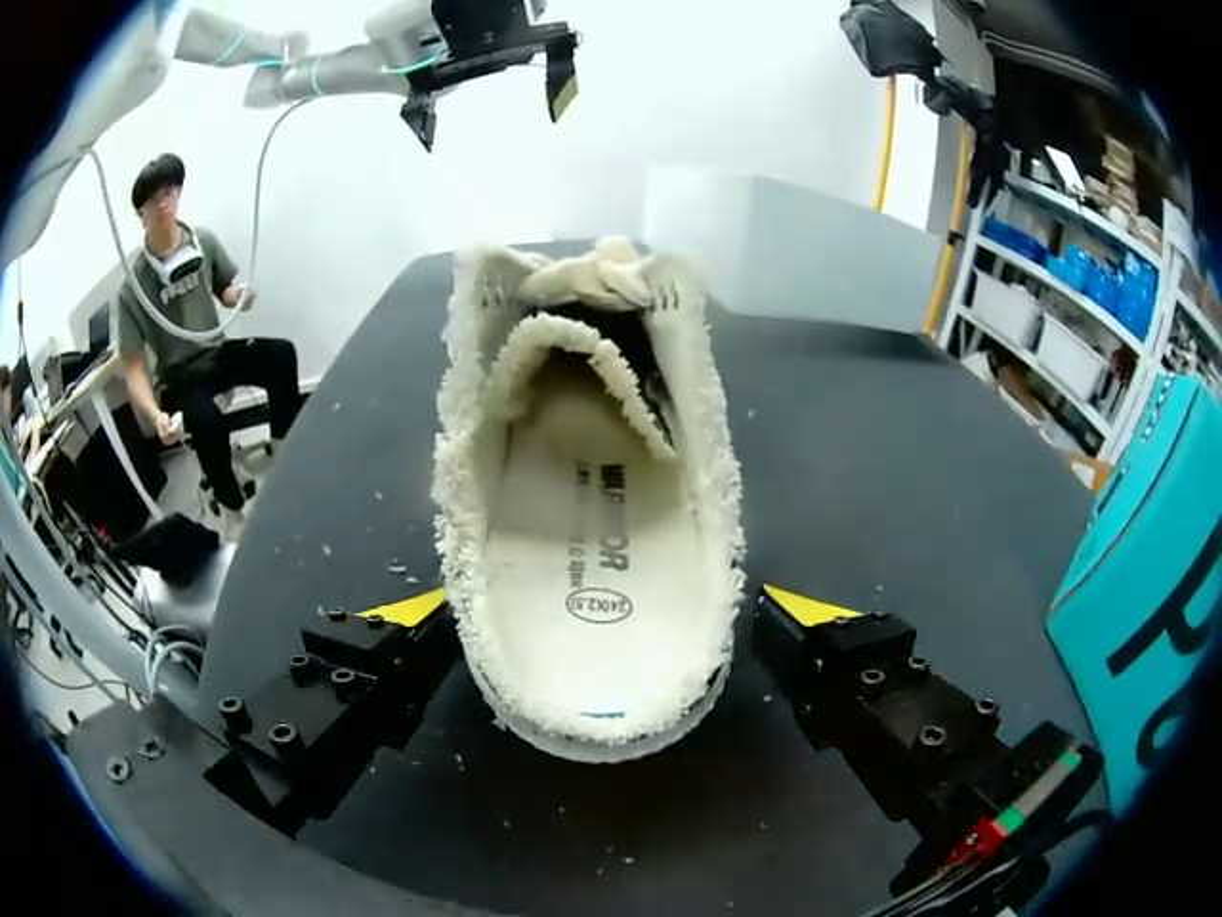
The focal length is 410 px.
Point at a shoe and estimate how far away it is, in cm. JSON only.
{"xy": [587, 491], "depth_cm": 13.7}
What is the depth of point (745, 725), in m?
0.097
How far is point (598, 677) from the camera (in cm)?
8.3
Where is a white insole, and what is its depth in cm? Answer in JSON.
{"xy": [596, 564], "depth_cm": 11.4}
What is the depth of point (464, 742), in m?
0.090
